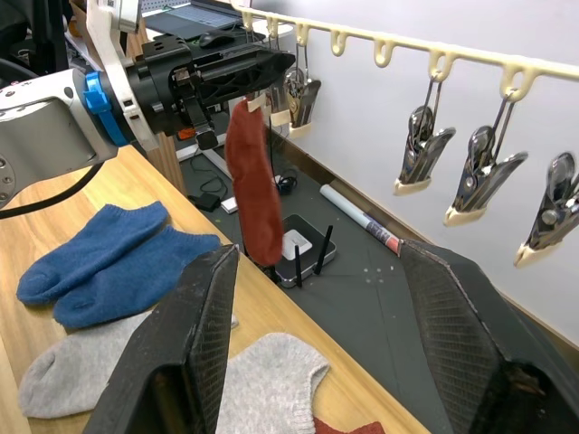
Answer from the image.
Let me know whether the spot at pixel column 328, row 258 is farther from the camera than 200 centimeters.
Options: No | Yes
No
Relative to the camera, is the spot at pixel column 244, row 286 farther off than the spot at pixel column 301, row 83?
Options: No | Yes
Yes
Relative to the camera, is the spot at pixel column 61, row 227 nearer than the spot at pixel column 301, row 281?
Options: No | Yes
Yes
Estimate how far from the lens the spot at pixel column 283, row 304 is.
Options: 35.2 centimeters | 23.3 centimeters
35.2 centimeters
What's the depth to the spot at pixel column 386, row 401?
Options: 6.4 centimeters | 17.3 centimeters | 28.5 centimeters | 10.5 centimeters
28.5 centimeters
